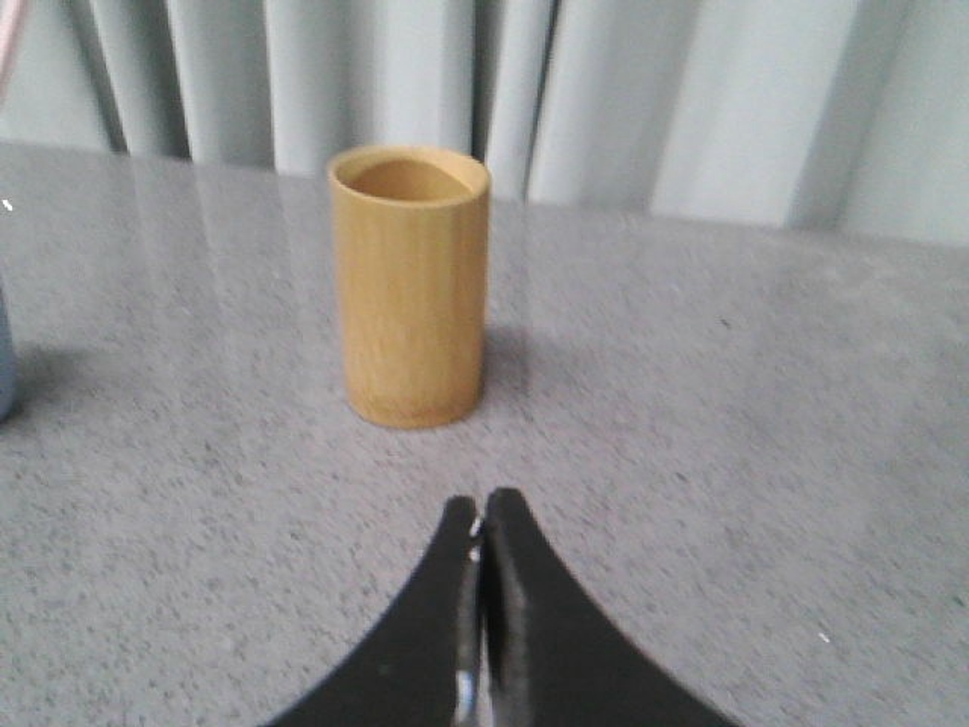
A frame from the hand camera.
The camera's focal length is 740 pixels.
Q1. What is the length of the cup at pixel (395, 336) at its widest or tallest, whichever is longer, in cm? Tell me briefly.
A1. Probably 14.8 cm.

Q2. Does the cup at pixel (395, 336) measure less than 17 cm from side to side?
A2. Yes.

